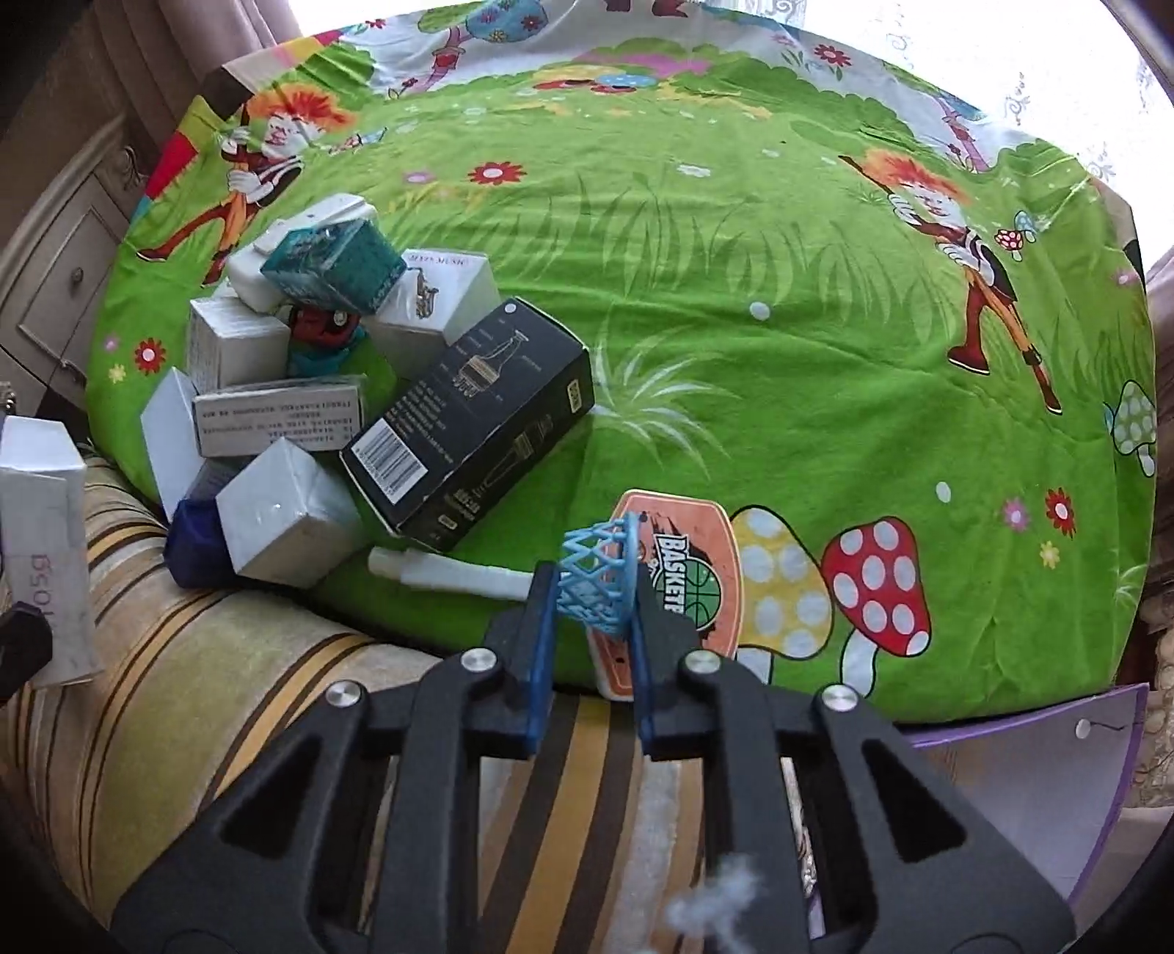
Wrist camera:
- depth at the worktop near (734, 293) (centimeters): 20
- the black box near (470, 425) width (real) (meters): 0.05
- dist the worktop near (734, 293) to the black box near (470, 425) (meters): 0.14
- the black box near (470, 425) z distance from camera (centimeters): 13
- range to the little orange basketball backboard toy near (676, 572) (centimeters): 13
